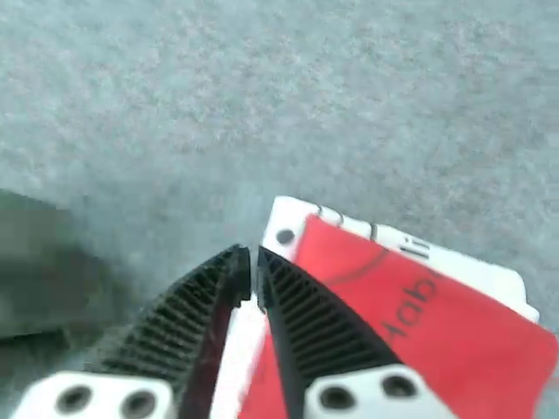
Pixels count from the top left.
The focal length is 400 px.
Would point column 17, row 193 be more than 500 mm from the camera in this shot? (yes/no)
No
Which sits further from the lens, point column 73, row 398 or point column 494, row 106?
Point column 494, row 106
Depth to point column 412, row 279, please. A rough figure will do.
215 mm
Depth estimate for point column 417, row 92, please. A rough figure will do.
254 mm
Tell me the distance between point column 102, row 372 and point column 412, row 279. A rough figure will do.
173 mm
Measure point column 17, row 193 to point column 540, row 394, straight line. A rough figure will do.
308 mm
